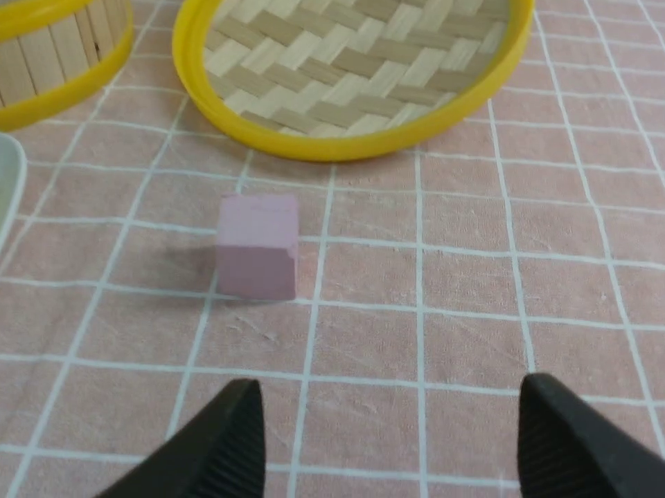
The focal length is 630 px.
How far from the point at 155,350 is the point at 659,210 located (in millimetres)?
269

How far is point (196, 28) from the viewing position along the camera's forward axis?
0.418 metres

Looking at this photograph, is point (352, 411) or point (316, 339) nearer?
point (352, 411)

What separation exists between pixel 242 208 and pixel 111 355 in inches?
3.22

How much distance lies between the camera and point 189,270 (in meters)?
0.298

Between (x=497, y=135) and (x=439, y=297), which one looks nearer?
(x=439, y=297)

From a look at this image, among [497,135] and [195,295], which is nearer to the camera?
[195,295]

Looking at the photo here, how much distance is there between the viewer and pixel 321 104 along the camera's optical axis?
38.0 cm

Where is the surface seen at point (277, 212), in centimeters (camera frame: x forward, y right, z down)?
(27.7, -2.4, -1.6)

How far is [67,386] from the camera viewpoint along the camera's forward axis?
253mm

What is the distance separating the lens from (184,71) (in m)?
0.395

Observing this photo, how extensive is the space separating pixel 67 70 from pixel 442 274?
0.247m

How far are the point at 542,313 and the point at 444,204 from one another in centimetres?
8.2

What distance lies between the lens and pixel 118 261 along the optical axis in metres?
0.301

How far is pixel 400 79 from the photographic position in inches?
14.89

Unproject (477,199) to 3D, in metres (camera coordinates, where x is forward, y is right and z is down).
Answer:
(0.339, 0.079, -0.027)

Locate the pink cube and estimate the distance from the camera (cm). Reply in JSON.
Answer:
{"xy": [257, 245], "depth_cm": 26.2}

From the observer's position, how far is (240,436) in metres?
0.100
